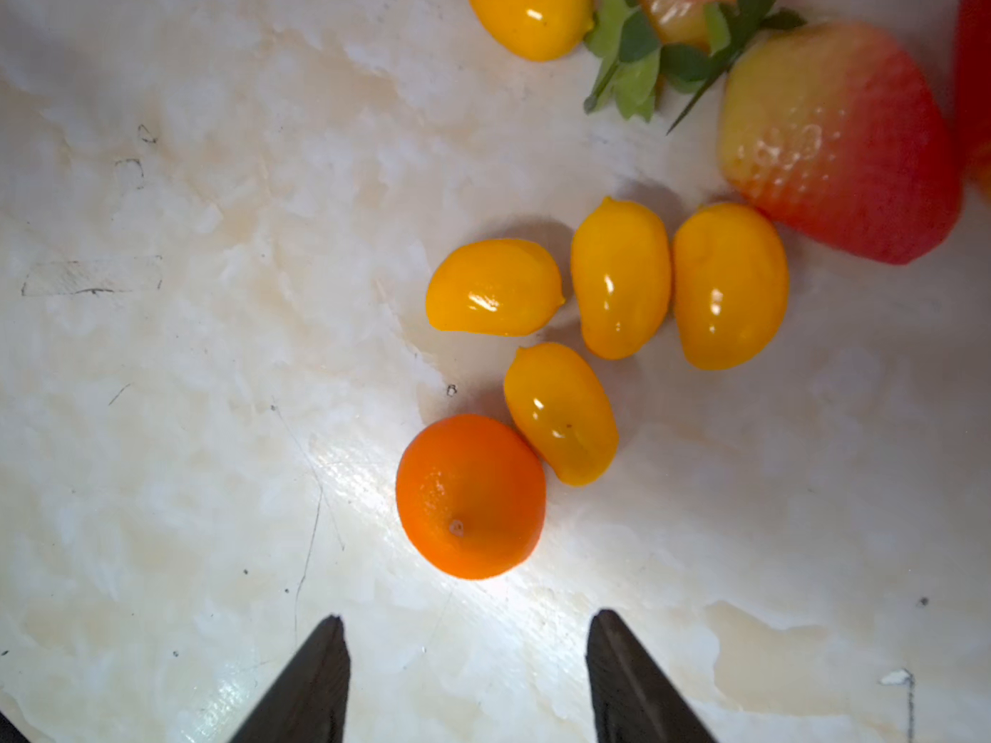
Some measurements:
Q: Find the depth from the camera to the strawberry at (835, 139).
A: 10.2 cm
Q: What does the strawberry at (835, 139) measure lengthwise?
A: 5.6 cm
